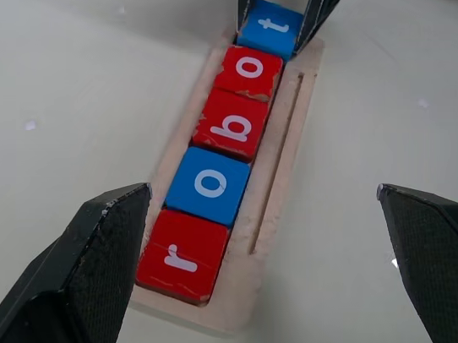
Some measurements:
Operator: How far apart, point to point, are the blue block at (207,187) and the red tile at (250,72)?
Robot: 6.8 cm
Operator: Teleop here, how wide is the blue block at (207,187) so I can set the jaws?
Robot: 3.1 cm
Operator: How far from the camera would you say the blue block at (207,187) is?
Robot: 14.6 cm
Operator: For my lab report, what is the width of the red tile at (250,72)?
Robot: 3.0 cm
